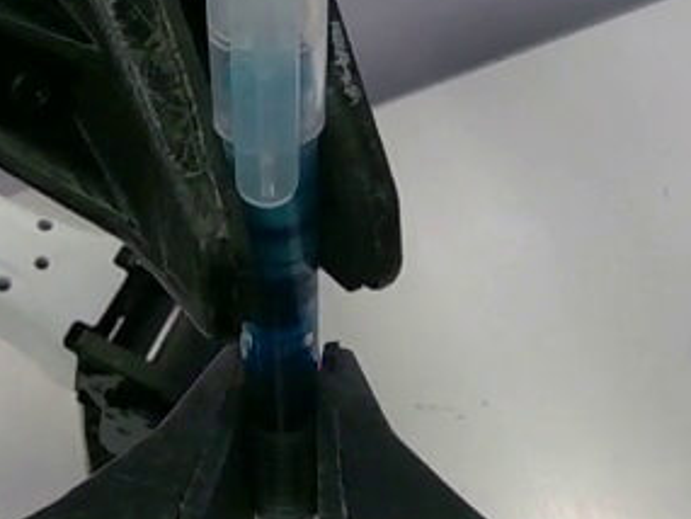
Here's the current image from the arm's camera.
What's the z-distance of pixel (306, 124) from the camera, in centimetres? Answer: Approx. 9.5 centimetres
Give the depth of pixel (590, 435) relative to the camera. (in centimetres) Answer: Approx. 50.0 centimetres
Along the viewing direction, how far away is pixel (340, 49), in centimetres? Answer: Approx. 10.5 centimetres
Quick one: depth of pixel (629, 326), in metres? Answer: Approx. 0.537 metres
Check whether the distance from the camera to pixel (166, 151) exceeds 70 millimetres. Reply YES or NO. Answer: YES
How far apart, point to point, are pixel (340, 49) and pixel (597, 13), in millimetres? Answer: Approx. 721 millimetres
